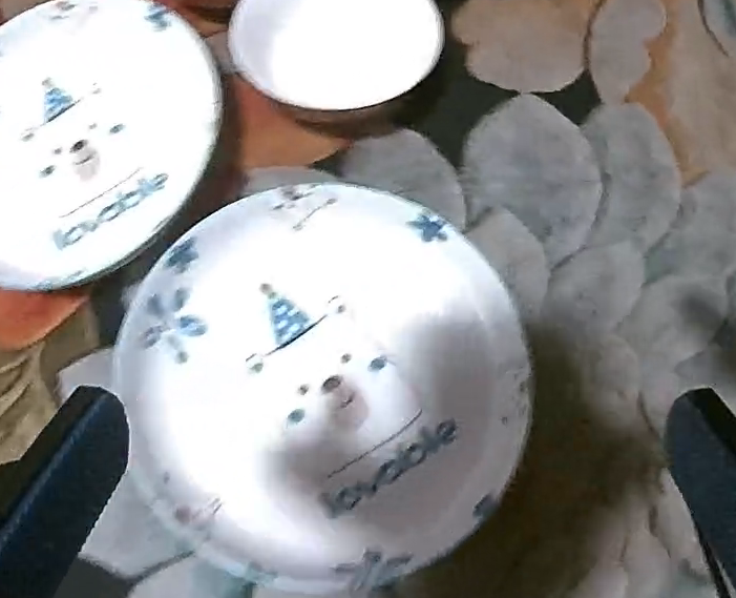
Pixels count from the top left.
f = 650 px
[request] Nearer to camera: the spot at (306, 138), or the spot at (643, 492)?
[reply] Depth-wise, of the spot at (306, 138) and the spot at (643, 492), the nearer is the spot at (643, 492).
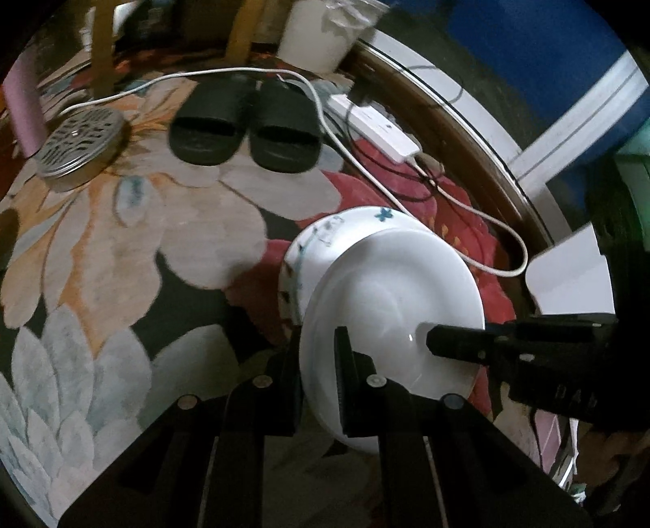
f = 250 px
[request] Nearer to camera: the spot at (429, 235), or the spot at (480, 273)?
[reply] Depth-wise, of the spot at (429, 235) and the spot at (480, 273), the nearer is the spot at (429, 235).
